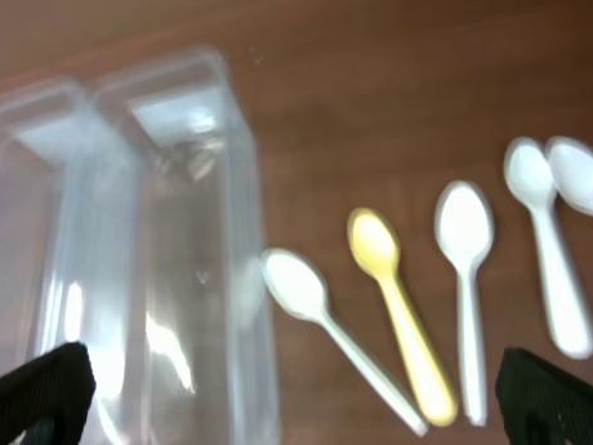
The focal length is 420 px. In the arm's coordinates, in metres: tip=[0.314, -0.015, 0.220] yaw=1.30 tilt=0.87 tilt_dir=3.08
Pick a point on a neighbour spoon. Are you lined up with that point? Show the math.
Neighbour spoon: pixel (295, 284)
Spot straight below the gripper: (367, 385)
Error right in the picture: about -0.054 m
Error up in the picture: about 0.077 m
Picture right, in the arm's axes = (cos(yaw), sin(yaw)) = (cos(1.30), sin(1.30)) = (0.267, 0.964)
Picture up, in the arm's axes = (-sin(yaw), cos(yaw)) = (-0.964, 0.267)
Move = error right * picture right + error up * picture up = -0.054 * (0.267, 0.964) + 0.077 * (-0.964, 0.267) = (-0.089, -0.031) m
Target = tip + move = (0.314, -0.015) + (-0.089, -0.031) = (0.225, -0.046) m
Distance to move = sqrt((-0.089)^2 + (-0.031)^2) = 0.094 m
Lined up (within 0.02 m)? 0.094 >= 0.02, so no
